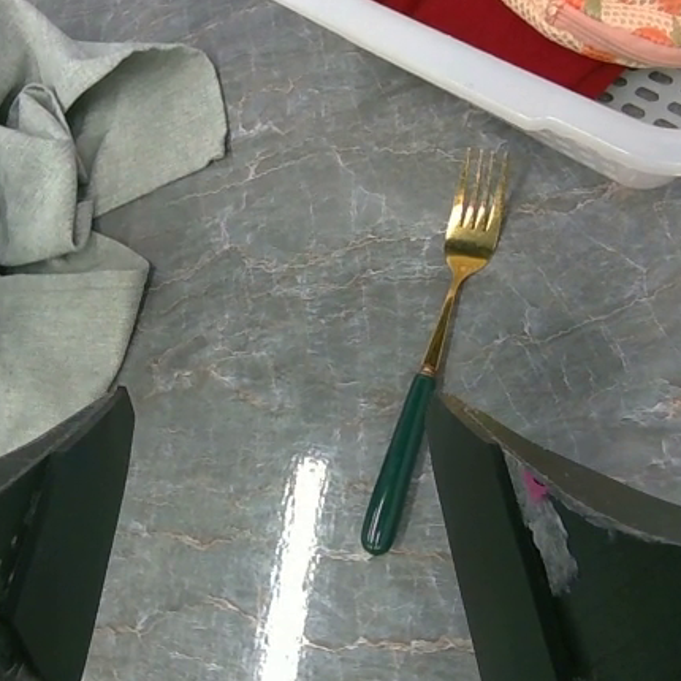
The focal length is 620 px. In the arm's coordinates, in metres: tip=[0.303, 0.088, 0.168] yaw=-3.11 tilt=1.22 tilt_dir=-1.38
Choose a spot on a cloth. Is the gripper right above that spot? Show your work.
Cloth: at (38, 129)
Going straight down, the gripper lands at: (410, 462)
Gap right in the image ~ -0.229 m
Gap up in the image ~ 0.224 m
Image right, in the arm's axes = (cos(yaw), sin(yaw)) = (cos(-3.11), sin(-3.11)) = (-1.000, -0.032)
Image up, in the arm's axes = (-sin(yaw), cos(yaw)) = (0.032, -1.000)
Move = gap right * image right + gap up * image up = -0.229 * (-1.000, -0.032) + 0.224 * (0.032, -1.000) = (0.236, -0.217) m
Goal = tip + move = (0.303, 0.088) + (0.236, -0.217) = (0.539, -0.129) m
Length of the move = sqrt(0.236**2 + (-0.217)**2) = 0.321 m
Lined up (within 0.02 m)? 0.321 >= 0.02, so no
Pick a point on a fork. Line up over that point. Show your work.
Fork: at (477, 209)
Going straight down, the gripper lands at: (410, 462)
Gap right in the image ~ 0.041 m
Gap up in the image ~ 0.118 m
Image right, in the arm's axes = (cos(yaw), sin(yaw)) = (cos(-3.11), sin(-3.11)) = (-1.000, -0.032)
Image up, in the arm's axes = (-sin(yaw), cos(yaw)) = (0.032, -1.000)
Move = gap right * image right + gap up * image up = 0.041 * (-1.000, -0.032) + 0.118 * (0.032, -1.000) = (-0.037, -0.119) m
Goal = tip + move = (0.303, 0.088) + (-0.037, -0.119) = (0.266, -0.031) m
Length of the move = sqrt((-0.037)**2 + (-0.119)**2) = 0.125 m
Lined up already (within 0.02 m)? 0.125 >= 0.02, so no
